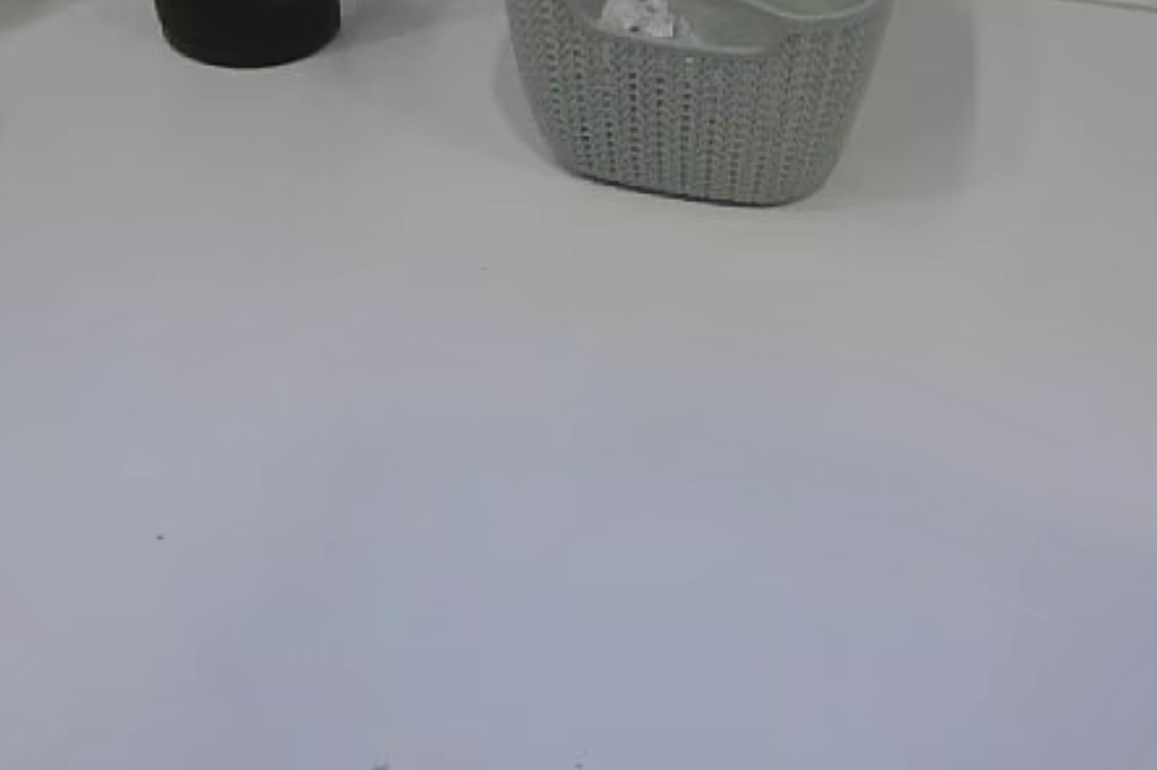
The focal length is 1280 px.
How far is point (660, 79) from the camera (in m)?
0.487
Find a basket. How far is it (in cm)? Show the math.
Pixel: (734, 111)
Edge pixels: (527, 89), (862, 89)
Apparent span = 862 − 527 = 335 px
True span ≈ 13.4 cm
Depth = focal length × true span ÷ apparent span = 1280 × 13.4 ÷ 335 = 51.2 cm
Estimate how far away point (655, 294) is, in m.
0.501
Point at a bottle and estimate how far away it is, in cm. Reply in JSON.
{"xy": [223, 19], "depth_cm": 55.8}
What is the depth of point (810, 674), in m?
0.394
